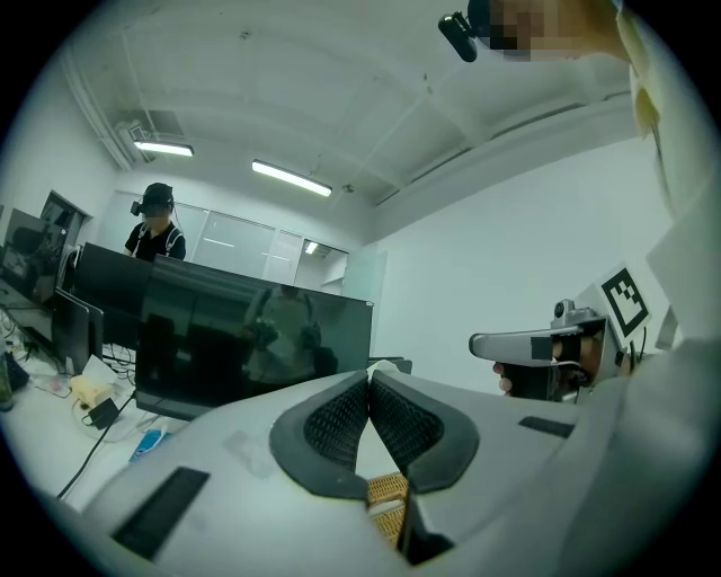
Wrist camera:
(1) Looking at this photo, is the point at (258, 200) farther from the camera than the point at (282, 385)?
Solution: yes
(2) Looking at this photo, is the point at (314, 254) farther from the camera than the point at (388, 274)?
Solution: yes
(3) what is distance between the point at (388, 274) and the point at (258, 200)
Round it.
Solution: 2.6 m
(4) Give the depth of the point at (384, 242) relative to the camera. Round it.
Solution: 2.8 m
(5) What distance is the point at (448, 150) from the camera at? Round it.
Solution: 2.0 m
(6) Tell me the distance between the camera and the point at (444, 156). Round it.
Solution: 2.1 m
